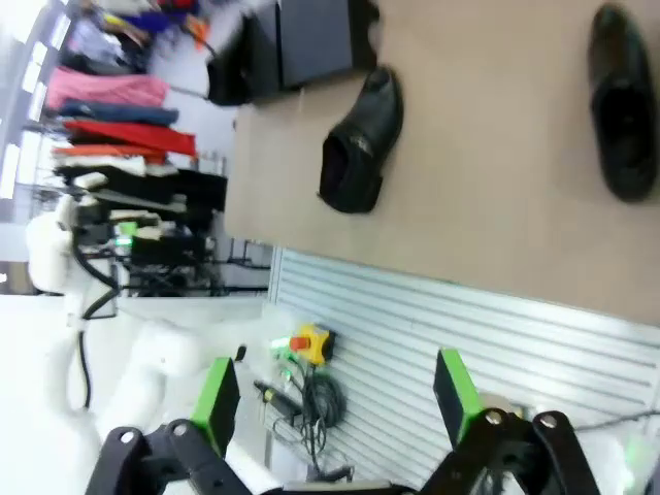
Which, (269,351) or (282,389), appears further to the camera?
(282,389)

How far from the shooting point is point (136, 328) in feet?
3.323

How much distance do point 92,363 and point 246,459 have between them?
0.565 meters

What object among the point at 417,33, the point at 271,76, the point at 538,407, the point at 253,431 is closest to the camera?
the point at 538,407

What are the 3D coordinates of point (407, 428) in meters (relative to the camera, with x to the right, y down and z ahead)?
(0.165, 0.369, 0.727)

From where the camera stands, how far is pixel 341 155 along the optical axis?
602mm

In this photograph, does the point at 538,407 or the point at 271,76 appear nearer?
the point at 538,407

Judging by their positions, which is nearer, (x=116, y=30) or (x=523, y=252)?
(x=523, y=252)

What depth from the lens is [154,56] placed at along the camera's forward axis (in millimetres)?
5980

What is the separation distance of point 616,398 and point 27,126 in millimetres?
6995

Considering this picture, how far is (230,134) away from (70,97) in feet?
5.455

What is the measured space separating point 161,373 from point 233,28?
84.9 centimetres

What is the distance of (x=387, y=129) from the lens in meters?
0.588

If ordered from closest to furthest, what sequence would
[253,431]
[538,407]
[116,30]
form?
1. [538,407]
2. [253,431]
3. [116,30]

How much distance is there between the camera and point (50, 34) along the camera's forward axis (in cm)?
393.5

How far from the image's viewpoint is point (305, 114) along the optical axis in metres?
0.799

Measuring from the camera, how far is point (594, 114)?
316 millimetres

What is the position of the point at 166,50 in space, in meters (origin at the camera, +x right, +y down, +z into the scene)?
(-2.875, -3.599, 5.458)

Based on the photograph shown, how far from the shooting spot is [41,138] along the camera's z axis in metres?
4.519

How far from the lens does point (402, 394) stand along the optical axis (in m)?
0.745

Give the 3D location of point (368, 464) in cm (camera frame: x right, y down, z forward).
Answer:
(9.2, 50.1, 79.7)

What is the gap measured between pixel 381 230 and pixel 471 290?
0.201m

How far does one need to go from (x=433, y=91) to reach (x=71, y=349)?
3.008 feet
